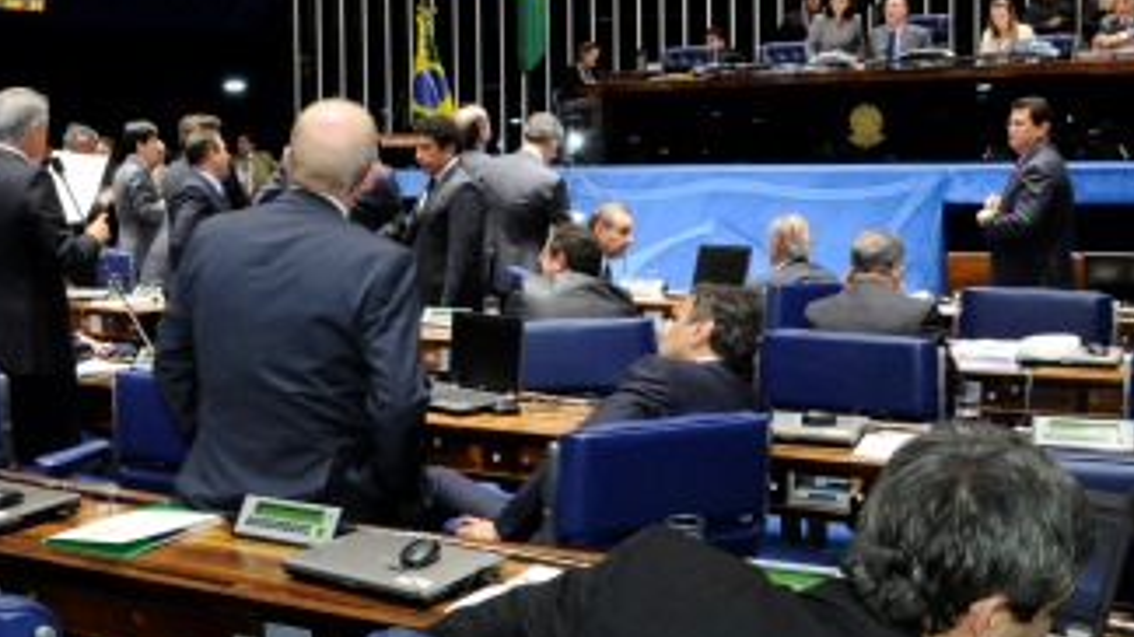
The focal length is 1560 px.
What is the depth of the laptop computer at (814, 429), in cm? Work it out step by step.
Edges: (771, 422), (864, 431)
Real span ≈ 21.8 cm
Apparent span = √((864 - 771)² + (431 - 422)²) = 93 px
Depth = focal length · real span / apparent span = 1560 · 21.8 / 93 = 365.7 cm
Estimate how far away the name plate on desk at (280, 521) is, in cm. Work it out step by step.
Edges: (236, 514), (338, 529)
Real span ≈ 17.8 cm
Apparent span = √((338 - 236)² + (529 - 514)²) = 103 px
Depth = focal length · real span / apparent span = 1560 · 17.8 / 103 = 269.6 cm
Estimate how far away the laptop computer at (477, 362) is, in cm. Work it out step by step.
Edges: (477, 313), (477, 413)
Real span ≈ 28.0 cm
Apparent span = 413 - 313 = 100 px
Depth = focal length · real span / apparent span = 1560 · 28.0 / 100 = 436.8 cm
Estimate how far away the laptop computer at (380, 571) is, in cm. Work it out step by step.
Edges: (283, 564), (502, 556)
Real span ≈ 33.4 cm
Apparent span = √((502 - 283)² + (564 - 556)²) = 219 px
Depth = focal length · real span / apparent span = 1560 · 33.4 / 219 = 237.9 cm
